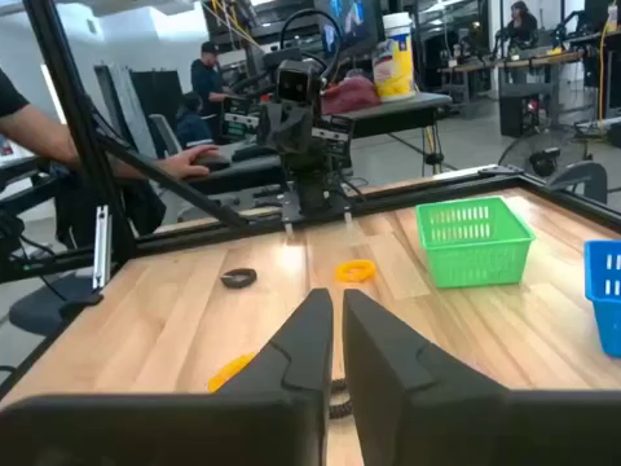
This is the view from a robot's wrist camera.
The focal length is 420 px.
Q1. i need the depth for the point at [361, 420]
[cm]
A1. about 8.9 centimetres

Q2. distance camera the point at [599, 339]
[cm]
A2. about 33.5 centimetres

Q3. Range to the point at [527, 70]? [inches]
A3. about 199.3 inches

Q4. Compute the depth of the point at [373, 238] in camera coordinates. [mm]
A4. about 655 millimetres

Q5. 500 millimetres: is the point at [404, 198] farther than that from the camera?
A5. yep

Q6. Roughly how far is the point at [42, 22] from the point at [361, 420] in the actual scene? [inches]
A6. about 30.8 inches

